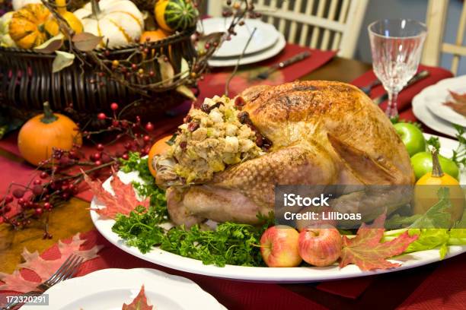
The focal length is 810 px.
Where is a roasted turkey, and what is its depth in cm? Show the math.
Pixel: (301, 151)
Endpoints: (168, 201), (390, 121)
Size in pixels = √((390 − 168)² + (201 − 121)²) = 236 px
Physical size ≈ 31.5 cm
Distance from the camera = focal length × physical size ÷ size in pixels = 810 × 31.5 ÷ 236 = 108.1 cm
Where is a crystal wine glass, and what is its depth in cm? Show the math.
Pixel: (396, 55)
Endpoints: (390, 117), (399, 19)
Size in pixels = √((399 − 390)² + (117 − 19)²) = 98 px
Physical size ≈ 17.5 cm
Distance from the camera = focal length × physical size ÷ size in pixels = 810 × 17.5 ÷ 98 = 144.6 cm
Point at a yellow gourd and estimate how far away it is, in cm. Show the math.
Pixel: (432, 188)
Endpoints: (426, 173), (459, 219)
Size in pixels = √((459 − 426)² + (219 − 173)²) = 57 px
Physical size ≈ 7.8 cm
Distance from the camera = focal length × physical size ÷ size in pixels = 810 × 7.8 ÷ 57 = 110.8 cm
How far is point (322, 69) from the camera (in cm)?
170.2
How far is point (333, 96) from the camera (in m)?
1.100
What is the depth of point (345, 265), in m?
0.999
